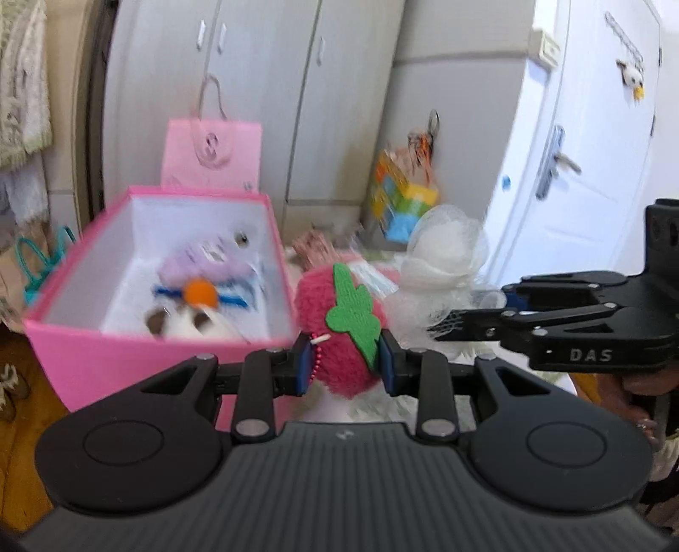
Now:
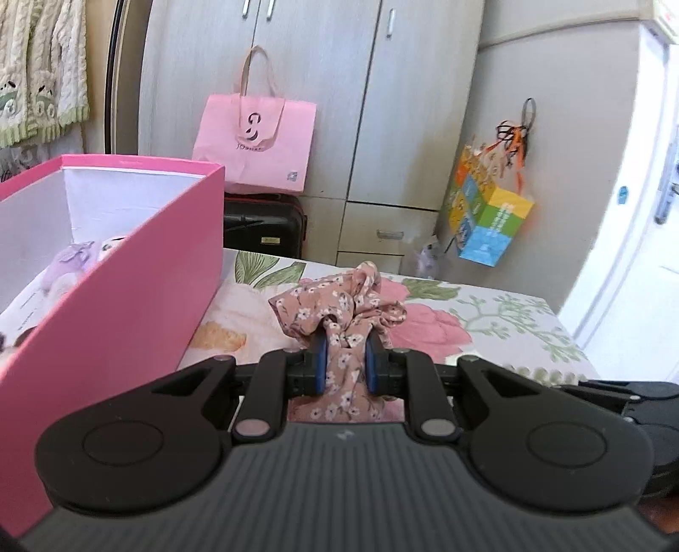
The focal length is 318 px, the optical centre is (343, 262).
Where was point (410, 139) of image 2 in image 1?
[335, 146]
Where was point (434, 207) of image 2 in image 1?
[358, 201]
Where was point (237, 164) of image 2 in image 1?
[200, 179]
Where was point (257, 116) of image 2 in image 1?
[214, 137]
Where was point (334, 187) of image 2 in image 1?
[275, 190]
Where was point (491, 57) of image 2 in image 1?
[402, 73]
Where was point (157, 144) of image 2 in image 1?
[123, 163]
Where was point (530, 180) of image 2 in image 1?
[435, 175]
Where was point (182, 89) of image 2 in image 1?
[144, 113]
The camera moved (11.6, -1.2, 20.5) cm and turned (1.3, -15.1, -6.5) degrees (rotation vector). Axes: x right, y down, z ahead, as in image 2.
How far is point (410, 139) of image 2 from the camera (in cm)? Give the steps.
Match in image 1: (335, 146)
Lens distortion: too large to triangulate
Depth by eye ≈ 96.1 cm
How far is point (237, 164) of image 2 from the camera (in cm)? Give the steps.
Match in image 1: (200, 179)
Lens distortion: too large to triangulate
Depth by eye ≈ 77.6 cm
